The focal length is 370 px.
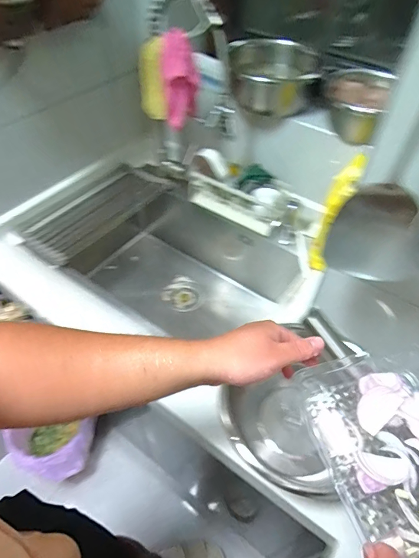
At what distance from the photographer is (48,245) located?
2.820ft

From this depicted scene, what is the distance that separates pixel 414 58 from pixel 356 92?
0.515 meters

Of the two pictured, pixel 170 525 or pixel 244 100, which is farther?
pixel 170 525

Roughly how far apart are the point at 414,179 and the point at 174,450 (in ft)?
3.887

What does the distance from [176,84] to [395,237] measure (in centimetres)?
54.3

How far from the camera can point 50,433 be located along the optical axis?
4.130 feet

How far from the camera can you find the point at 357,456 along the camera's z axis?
0.366 m

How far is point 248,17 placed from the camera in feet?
3.062

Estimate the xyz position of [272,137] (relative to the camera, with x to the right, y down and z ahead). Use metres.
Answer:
(0.142, -0.319, 0.845)

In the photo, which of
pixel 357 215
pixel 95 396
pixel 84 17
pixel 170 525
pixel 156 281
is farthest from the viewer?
pixel 170 525

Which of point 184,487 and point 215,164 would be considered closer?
point 215,164

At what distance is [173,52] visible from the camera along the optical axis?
0.657 metres

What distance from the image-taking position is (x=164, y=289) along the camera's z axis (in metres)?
1.037

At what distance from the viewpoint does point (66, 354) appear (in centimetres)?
33.0

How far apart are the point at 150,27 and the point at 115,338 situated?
0.654 metres

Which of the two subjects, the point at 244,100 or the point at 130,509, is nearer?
the point at 244,100

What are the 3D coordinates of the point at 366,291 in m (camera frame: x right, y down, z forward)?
(0.223, 0.018, 0.534)

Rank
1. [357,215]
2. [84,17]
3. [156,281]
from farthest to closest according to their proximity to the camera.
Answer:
[156,281]
[84,17]
[357,215]

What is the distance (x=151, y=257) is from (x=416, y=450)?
2.786ft

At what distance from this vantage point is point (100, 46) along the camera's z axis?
0.780 meters

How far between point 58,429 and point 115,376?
3.673 feet

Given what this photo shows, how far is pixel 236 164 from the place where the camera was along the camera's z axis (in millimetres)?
914

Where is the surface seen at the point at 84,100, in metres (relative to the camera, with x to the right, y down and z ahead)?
(-0.285, -0.407, 0.854)
